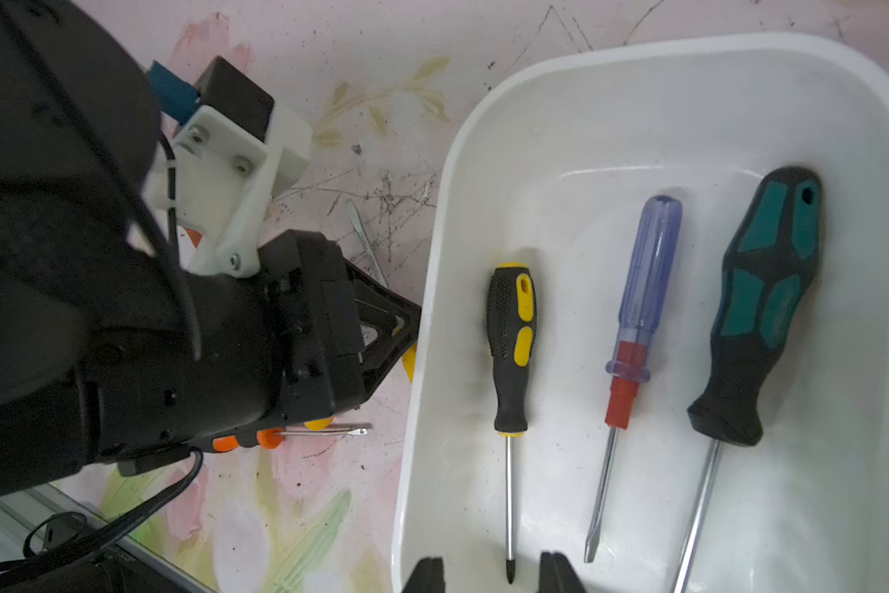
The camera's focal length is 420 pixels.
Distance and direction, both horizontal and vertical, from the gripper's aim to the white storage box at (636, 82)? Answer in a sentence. The horizontal and vertical correction to target the white storage box at (636, 82) is 5.9 cm right and 10.0 cm up.
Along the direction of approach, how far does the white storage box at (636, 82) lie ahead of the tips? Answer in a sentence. The approach-axis offset between the TCP and the white storage box at (636, 82) is 13.3 cm.
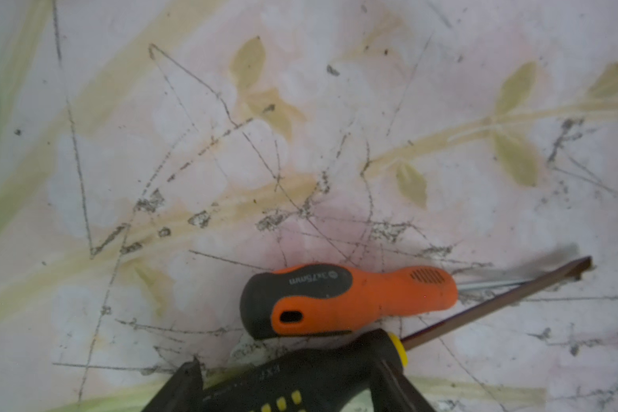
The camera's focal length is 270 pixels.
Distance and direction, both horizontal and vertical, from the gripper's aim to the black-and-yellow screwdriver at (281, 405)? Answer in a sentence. The horizontal and vertical correction to target the black-and-yellow screwdriver at (281, 405) is 0.2 cm left and 0.5 cm down.
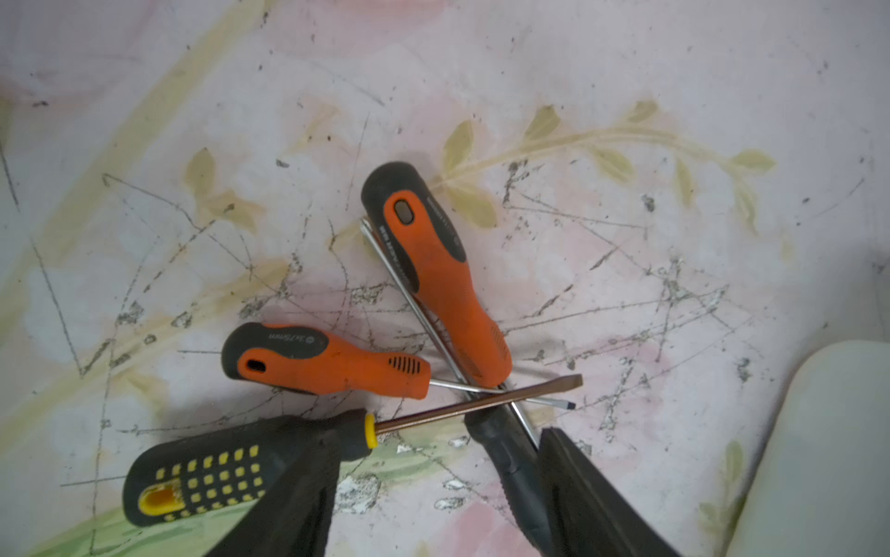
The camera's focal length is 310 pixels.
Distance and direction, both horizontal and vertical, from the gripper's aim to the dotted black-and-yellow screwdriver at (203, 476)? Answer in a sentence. The horizontal and vertical correction to target the dotted black-and-yellow screwdriver at (203, 476) is 8.9 cm left and 2.9 cm down.
